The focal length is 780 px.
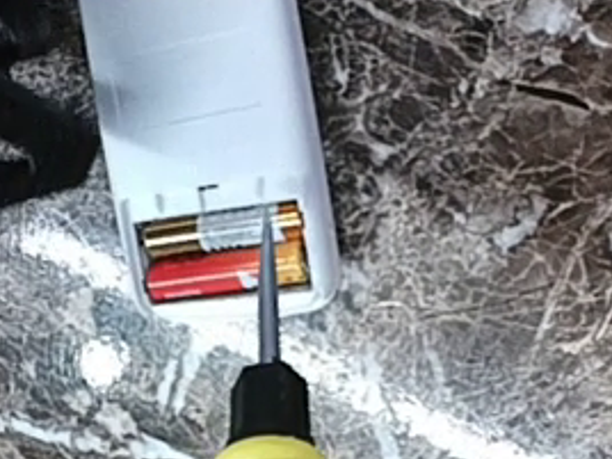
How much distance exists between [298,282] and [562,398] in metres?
0.071

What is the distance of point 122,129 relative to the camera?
19.0 centimetres

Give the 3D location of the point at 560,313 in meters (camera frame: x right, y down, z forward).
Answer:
(0.061, 0.019, 0.179)

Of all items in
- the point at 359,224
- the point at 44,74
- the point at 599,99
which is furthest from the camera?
the point at 44,74

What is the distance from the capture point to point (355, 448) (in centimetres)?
20.1

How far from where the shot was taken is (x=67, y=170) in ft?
0.554

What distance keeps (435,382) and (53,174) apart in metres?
0.104

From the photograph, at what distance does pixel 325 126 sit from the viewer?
0.191 m

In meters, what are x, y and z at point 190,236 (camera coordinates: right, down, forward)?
(-0.028, 0.002, 0.192)

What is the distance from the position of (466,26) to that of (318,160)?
47 mm

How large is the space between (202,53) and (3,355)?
0.401ft

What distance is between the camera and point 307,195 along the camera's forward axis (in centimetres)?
18.1

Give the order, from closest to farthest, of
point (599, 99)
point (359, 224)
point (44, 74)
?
1. point (599, 99)
2. point (359, 224)
3. point (44, 74)

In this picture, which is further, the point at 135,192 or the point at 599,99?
the point at 135,192

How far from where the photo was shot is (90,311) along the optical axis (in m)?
0.221

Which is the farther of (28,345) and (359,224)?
(28,345)

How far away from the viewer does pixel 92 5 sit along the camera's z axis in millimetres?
186

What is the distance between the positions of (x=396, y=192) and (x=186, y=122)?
0.174 feet

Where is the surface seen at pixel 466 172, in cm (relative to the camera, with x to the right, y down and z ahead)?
(3.8, -1.4, 18.2)

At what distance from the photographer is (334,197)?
0.193 meters

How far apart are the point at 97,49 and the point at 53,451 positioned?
0.129 meters

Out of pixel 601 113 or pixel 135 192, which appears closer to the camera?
pixel 601 113

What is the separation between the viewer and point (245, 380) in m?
0.124
